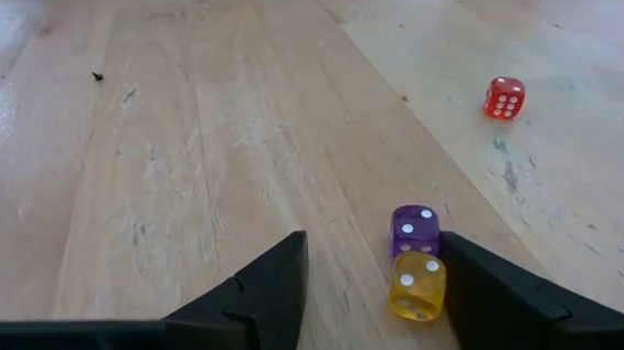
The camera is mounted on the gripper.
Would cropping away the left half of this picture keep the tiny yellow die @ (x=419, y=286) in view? yes
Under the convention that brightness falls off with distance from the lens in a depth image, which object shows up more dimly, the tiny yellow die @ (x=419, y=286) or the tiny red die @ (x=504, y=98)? the tiny red die
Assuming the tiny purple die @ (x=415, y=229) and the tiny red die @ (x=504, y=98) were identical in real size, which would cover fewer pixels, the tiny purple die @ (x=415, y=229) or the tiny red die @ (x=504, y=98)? the tiny red die
